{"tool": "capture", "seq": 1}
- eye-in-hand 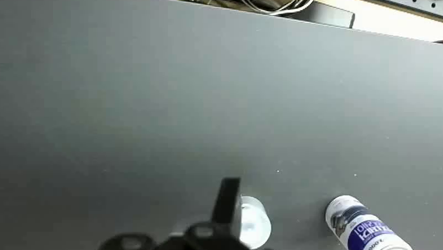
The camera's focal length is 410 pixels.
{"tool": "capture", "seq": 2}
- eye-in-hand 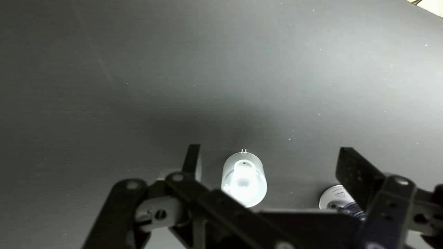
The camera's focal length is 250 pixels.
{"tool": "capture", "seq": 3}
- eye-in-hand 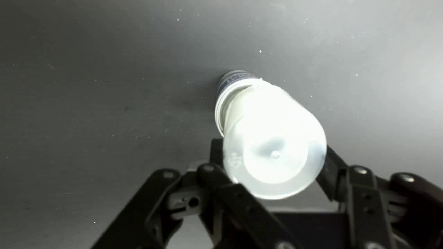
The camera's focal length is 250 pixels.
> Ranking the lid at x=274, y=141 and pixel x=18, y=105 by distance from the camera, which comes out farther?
pixel x=18, y=105
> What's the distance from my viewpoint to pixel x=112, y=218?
43.4 cm
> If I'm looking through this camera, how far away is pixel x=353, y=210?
8.8 cm
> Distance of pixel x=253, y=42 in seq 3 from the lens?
35.8 cm
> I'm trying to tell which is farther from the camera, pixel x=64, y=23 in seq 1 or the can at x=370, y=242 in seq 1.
pixel x=64, y=23 in seq 1
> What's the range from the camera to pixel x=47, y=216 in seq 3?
43.0 cm
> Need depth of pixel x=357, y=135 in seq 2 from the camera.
35.8 cm
